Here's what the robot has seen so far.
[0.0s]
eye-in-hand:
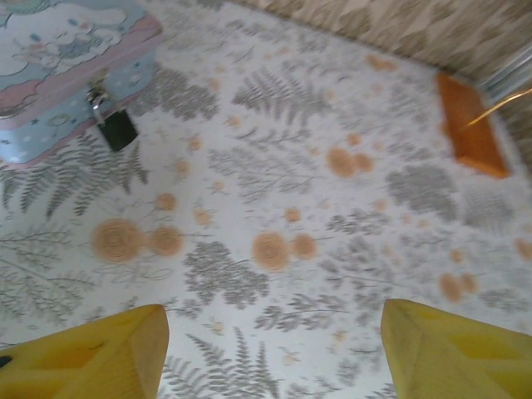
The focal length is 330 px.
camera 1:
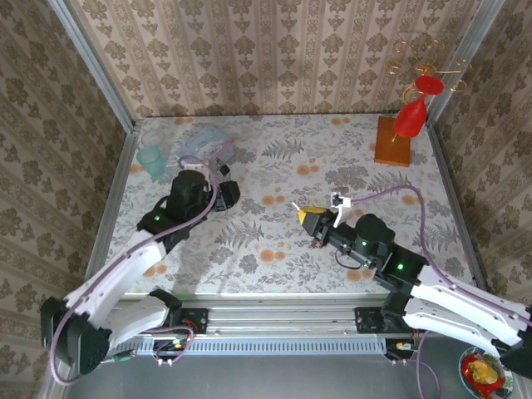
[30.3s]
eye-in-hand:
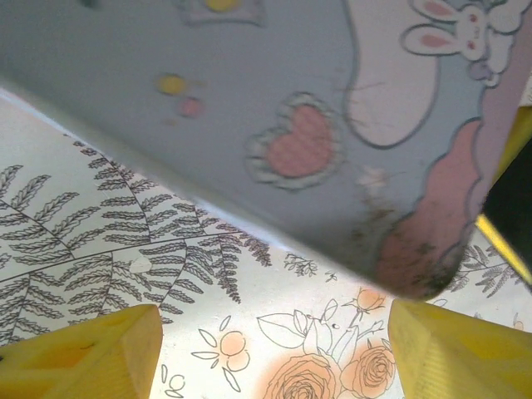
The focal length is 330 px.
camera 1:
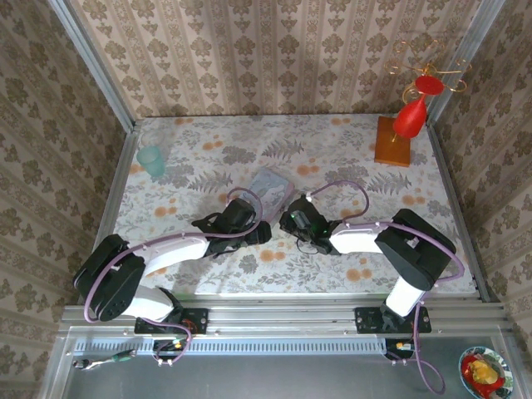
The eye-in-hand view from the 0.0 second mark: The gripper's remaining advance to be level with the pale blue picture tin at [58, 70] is 19.3 cm.
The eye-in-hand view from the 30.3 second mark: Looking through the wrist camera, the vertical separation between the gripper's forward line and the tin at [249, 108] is 6.0 cm up.
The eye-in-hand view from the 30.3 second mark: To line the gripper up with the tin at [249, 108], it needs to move 0.6 cm left.
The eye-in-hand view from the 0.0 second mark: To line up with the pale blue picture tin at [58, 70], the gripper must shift left.
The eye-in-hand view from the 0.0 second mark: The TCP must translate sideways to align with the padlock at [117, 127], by 14.5 cm left.
